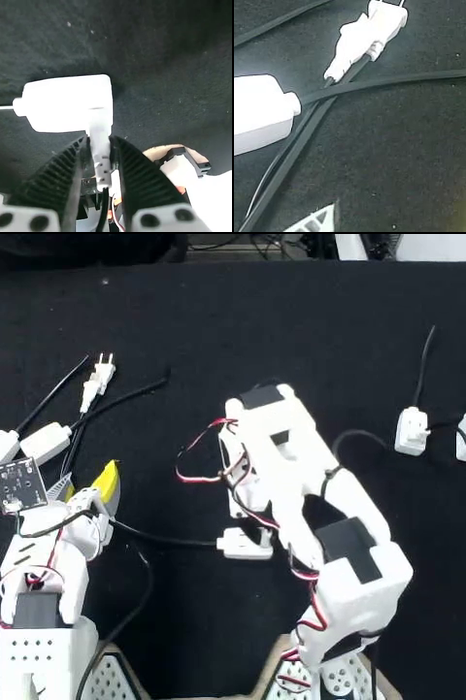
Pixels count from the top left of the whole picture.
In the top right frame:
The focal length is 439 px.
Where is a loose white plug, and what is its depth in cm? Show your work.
Location: (369, 32)
Edges: (344, 24), (379, 55)
Size in pixels = √((379 - 344)² + (55 - 24)²) = 47 px
True size ≈ 2.6 cm
Depth = focal length × true size / size in pixels = 439 × 2.6 / 47 = 24.3 cm
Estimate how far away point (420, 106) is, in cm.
24.3
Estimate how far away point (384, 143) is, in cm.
22.3
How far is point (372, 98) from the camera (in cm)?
23.8
